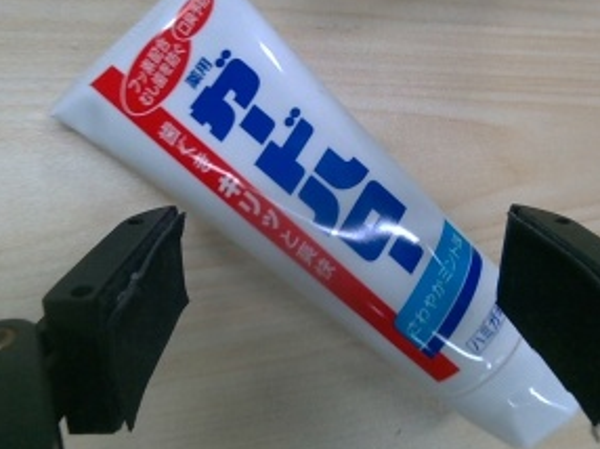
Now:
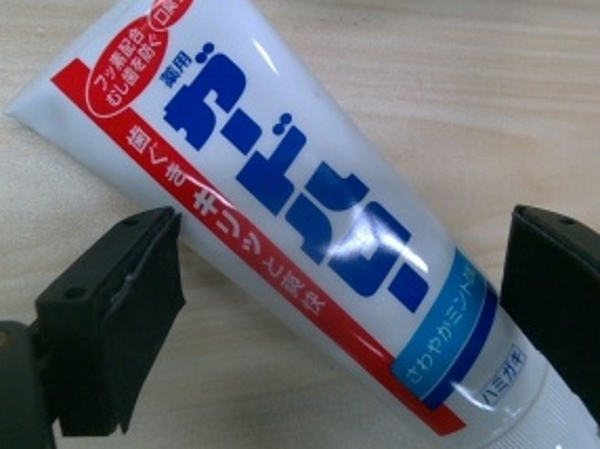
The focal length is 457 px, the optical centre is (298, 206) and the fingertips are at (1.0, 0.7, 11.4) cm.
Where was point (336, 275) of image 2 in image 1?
[344, 244]
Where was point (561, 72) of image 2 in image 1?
[531, 68]
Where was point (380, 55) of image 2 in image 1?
[371, 57]
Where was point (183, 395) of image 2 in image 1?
[208, 362]
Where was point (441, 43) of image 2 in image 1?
[424, 45]
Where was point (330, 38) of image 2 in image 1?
[327, 43]
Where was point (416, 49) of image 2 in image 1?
[403, 51]
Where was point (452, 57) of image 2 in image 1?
[434, 57]
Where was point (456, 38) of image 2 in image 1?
[437, 41]
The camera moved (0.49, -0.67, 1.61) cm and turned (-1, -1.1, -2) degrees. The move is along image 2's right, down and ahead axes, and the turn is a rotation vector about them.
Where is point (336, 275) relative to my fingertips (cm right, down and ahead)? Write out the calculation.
Match in image 1: (344, 244)
Lens distortion: small
With the camera's turn undone = (344, 244) rotated by (1, 1.1, 2) degrees = (352, 238)
Disparity in y = 238 - 275 = -37 px
Pixels from centre = 238 - 206 = 32 px
Depth = (focal length * move down - pixels from centre * move ahead) / disparity = (457 * (-0.67) - 32 * 1.61) / (-37) = (-306.19 - 51.52) / (-37) = -357.71 / (-37) = 9.7 cm
Right of the camera = (x - centre x) * depth / focal length = (336 - 298) * 9.7 / 457 = 0.8 cm
Down from the camera = (y - centre y) * depth / focal length = (275 - 206) * 9.7 / 457 = 1.5 cm
Offset = (right, down, depth) - fingertips = (0.8, 1.5, 9.7) - (1.0, 0.7, 11.4) = (-0.2, 0.8, -1.7) cm
Is that point where the fingertips would close? yes
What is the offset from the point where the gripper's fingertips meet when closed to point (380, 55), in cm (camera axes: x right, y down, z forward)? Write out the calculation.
Match in image 1: (371, 57)
Lens distortion: small
With the camera's turn undone = (371, 57) rotated by (1, 1.1, 2) degrees = (386, 50)
Disparity in x = 386 - 380 = 6 px, too small to triangulate
Depth ~ 13.2 cm
Right of the camera = (x - centre x) * depth / focal length = (380 - 298) * 13.2 / 457 = 2.4 cm
Down from the camera = (y - centre y) * depth / focal length = (55 - 206) * 13.2 / 457 = -4.4 cm
Offset = (right, down, depth) - fingertips = (2.4, -4.4, 13.2) - (1.0, 0.7, 11.4) = (1.4, -5.1, 1.8) cm
Is that point where the fingertips would close? no
